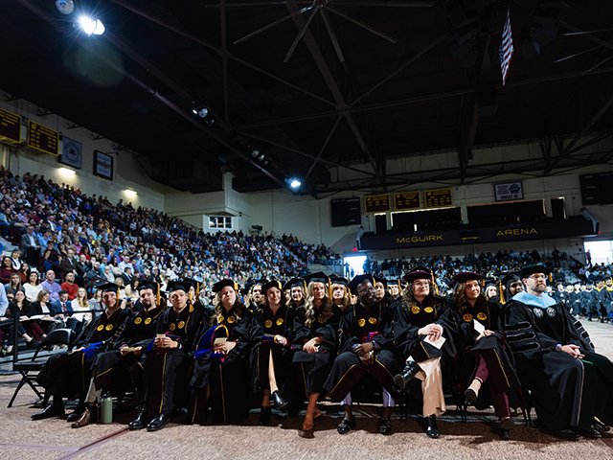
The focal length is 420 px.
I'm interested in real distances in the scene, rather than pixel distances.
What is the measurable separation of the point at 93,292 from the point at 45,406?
590 centimetres

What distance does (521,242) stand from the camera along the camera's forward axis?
87.6 ft

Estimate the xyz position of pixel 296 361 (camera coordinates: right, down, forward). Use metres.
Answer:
(-0.10, 1.25, 4.02)

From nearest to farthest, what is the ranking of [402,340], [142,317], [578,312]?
[402,340] → [142,317] → [578,312]

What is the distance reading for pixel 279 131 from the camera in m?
18.8

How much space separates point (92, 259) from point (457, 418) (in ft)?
36.2

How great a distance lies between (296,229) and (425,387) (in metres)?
26.8

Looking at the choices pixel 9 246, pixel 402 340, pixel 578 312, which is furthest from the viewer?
pixel 578 312

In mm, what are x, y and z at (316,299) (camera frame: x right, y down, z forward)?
(106, 736, 4491)

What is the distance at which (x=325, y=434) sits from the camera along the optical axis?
3.56m

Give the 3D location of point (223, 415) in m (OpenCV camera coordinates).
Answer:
(-0.79, 1.77, 4.02)

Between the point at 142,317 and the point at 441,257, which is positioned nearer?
the point at 142,317

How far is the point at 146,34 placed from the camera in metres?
11.5

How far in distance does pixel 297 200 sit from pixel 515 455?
27.9m

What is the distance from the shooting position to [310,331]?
4345 mm

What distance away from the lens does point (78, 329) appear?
322 inches

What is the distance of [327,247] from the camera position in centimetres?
2941

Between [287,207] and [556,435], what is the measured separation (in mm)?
27703

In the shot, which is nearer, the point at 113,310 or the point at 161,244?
the point at 113,310

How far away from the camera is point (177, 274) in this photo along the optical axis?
1549cm

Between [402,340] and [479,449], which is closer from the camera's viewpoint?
[479,449]

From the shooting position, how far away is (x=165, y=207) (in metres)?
27.3

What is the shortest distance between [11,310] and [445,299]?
291 inches
